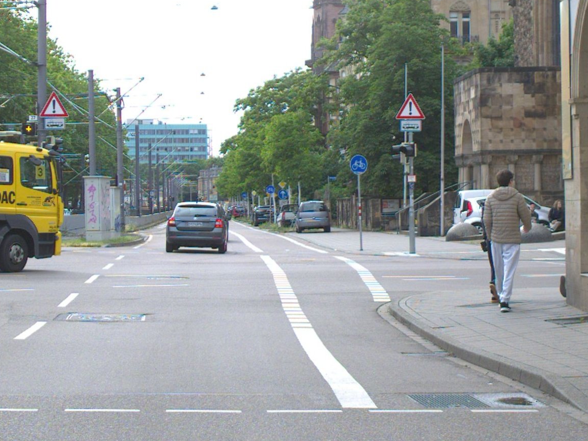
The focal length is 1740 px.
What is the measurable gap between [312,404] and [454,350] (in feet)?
20.2

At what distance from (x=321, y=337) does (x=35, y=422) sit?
29.3 feet

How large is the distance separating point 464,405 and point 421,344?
6.68 metres

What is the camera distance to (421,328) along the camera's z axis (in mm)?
21677

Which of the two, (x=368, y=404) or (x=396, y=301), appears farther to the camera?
(x=396, y=301)

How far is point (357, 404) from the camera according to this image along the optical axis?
42.2ft

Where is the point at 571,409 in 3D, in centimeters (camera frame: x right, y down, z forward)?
(200, 136, 1271)

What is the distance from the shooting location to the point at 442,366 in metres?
16.4

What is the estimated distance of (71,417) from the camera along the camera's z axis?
39.0 ft

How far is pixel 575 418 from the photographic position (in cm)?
1212

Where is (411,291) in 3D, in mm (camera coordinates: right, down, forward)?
(1915, 1142, 28601)

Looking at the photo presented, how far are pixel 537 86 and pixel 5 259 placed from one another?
41.8 meters

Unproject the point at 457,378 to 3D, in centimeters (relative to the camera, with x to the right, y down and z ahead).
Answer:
(142, 135, 1514)

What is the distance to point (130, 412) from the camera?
1220 cm

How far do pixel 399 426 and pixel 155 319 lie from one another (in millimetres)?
11167

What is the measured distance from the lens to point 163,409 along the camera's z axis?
40.5 feet

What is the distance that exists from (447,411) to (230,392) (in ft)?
6.25

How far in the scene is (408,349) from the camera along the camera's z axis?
18809mm

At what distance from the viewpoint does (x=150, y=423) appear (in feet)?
38.1
